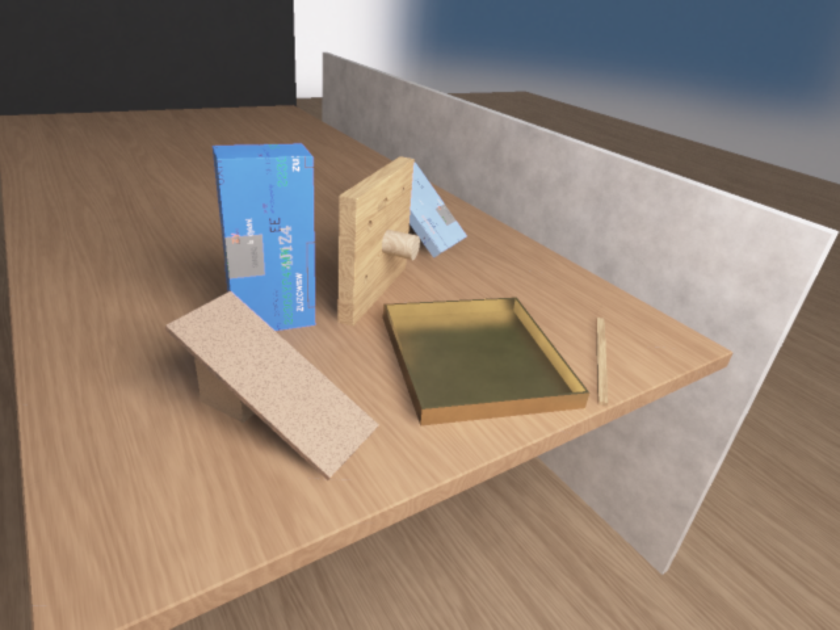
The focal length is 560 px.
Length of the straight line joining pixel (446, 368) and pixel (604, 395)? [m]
0.204
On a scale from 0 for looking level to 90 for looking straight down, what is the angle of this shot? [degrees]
31
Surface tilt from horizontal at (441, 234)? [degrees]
41
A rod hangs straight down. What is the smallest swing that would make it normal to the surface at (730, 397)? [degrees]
90
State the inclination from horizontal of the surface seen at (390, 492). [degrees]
0
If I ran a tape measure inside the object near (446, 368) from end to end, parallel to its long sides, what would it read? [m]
0.229
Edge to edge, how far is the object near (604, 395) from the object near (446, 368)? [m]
0.020
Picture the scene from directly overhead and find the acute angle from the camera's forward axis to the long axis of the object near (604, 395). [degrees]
12
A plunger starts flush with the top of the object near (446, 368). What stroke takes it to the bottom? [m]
0.021
